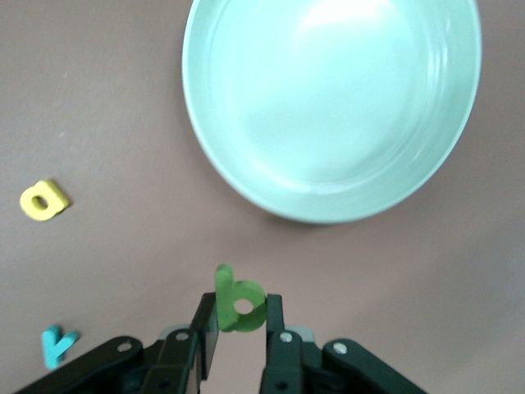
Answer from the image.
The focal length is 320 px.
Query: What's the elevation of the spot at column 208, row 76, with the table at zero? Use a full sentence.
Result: The spot at column 208, row 76 is 1.5 cm above the table.
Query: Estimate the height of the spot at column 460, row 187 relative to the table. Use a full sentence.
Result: The spot at column 460, row 187 is 0.0 cm above the table.
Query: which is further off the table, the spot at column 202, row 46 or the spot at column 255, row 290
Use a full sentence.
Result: Of the spot at column 202, row 46 and the spot at column 255, row 290, the spot at column 255, row 290 is higher.
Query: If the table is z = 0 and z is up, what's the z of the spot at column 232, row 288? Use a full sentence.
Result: Measured up from the table, the spot at column 232, row 288 is at 10.3 cm.
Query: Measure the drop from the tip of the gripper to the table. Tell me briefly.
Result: The tool tip's height over the table is 9.3 cm.
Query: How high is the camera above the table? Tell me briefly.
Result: The camera is 23.7 cm above the table.
